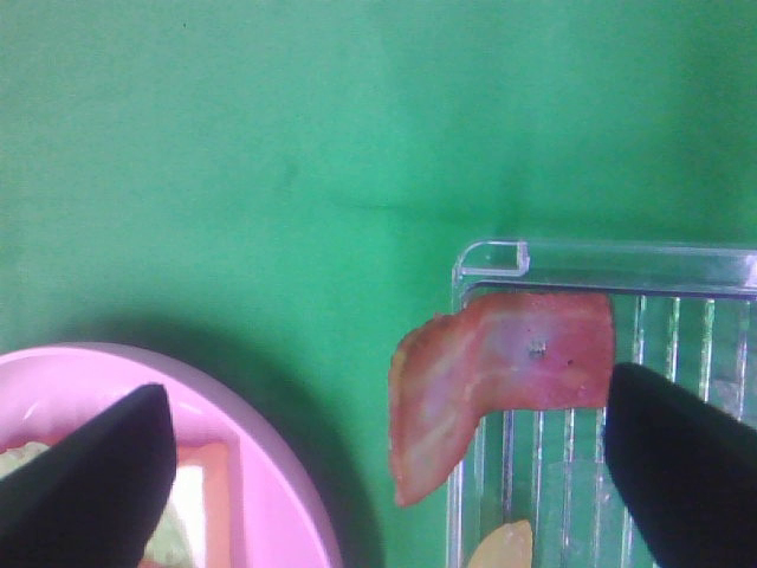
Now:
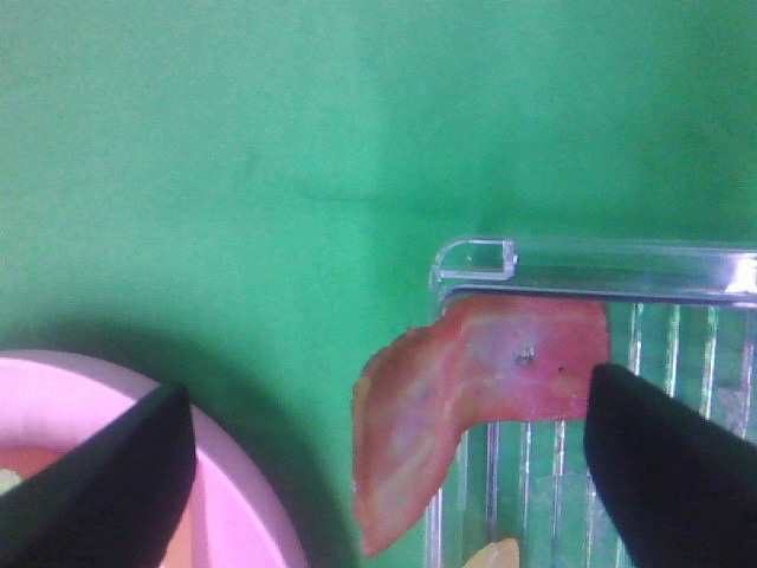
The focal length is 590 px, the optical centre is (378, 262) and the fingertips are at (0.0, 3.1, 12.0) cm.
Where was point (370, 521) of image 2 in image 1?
[404, 475]
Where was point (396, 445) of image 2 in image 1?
[426, 414]
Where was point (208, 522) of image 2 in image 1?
[245, 503]
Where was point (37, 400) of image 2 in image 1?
[90, 389]
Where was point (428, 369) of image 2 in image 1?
[453, 352]
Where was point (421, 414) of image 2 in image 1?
[447, 391]
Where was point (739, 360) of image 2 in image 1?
[734, 354]
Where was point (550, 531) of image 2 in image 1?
[561, 514]
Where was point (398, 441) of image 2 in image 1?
[427, 411]
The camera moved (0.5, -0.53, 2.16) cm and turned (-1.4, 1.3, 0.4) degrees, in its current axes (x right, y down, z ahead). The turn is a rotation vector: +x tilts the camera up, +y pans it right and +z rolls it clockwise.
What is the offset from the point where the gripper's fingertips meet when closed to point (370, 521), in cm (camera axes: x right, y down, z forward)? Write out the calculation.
In image 1: (404, 475)
Lens distortion: small
Without the rotation = (404, 475) rotated by (1.4, -1.3, -0.4) degrees = (392, 459)
Shift in y = 459 - 521 = -62 px
Pixels from centre = 459 - 262 = 197 px
Depth = (focal length * move down - pixels from centre * move ahead) / shift = (590 * (-0.53) - 197 * 2.16) / (-62) = (-312.7 - 425.52) / (-62) = -738.22 / (-62) = 11.9 cm
Right of the camera = (x - centre x) * depth / focal length = (370 - 378) * 11.9 / 590 = -0.2 cm
Down from the camera = (y - centre y) * depth / focal length = (521 - 262) * 11.9 / 590 = 5.2 cm
From the fingertips = (right, down, depth) - fingertips = (-0.2, 5.2, 11.9) - (0.0, 3.1, 12.0) = (-0.2, 2.1, -0.1) cm
Would the fingertips close on that exact spot? no
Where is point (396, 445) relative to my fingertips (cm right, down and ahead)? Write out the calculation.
In image 1: (426, 414)
Lens distortion: small
Without the rotation = (426, 414) rotated by (1.4, -1.3, -0.4) degrees = (413, 398)
Shift in y = 398 - 445 = -47 px
Pixels from centre = 398 - 262 = 136 px
Depth = (focal length * move down - pixels from centre * move ahead) / shift = (590 * (-0.53) - 136 * 2.16) / (-47) = (-312.7 - 293.76) / (-47) = -606.46 / (-47) = 12.9 cm
Right of the camera = (x - centre x) * depth / focal length = (396 - 378) * 12.9 / 590 = 0.4 cm
Down from the camera = (y - centre y) * depth / focal length = (445 - 262) * 12.9 / 590 = 4.0 cm
From the fingertips = (right, down, depth) - fingertips = (0.4, 4.0, 12.9) - (0.0, 3.1, 12.0) = (0.4, 0.9, 0.9) cm
Would the fingertips close on that exact spot? maybe
